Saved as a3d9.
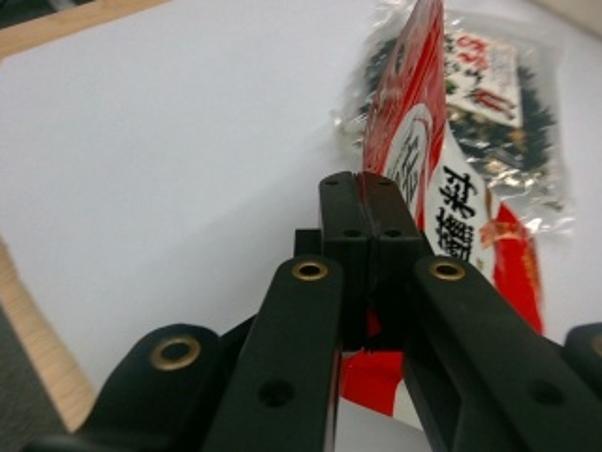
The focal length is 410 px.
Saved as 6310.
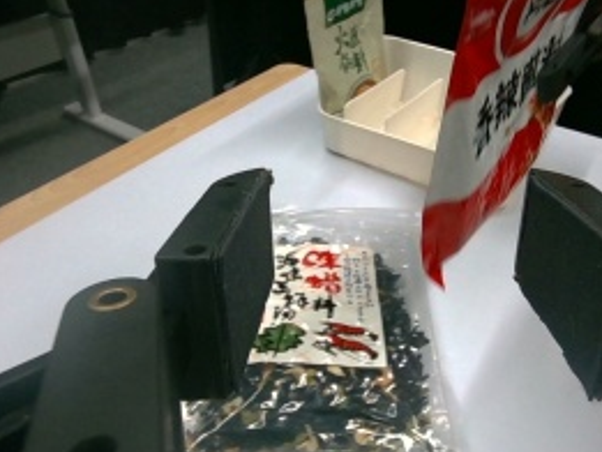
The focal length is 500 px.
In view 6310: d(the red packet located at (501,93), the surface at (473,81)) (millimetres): 38
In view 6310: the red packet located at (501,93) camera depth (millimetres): 234
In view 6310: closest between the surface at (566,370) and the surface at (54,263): surface at (566,370)
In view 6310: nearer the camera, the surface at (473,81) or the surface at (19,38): surface at (473,81)
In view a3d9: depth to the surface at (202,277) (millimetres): 254
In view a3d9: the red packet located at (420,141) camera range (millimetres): 136
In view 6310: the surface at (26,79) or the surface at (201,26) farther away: surface at (201,26)
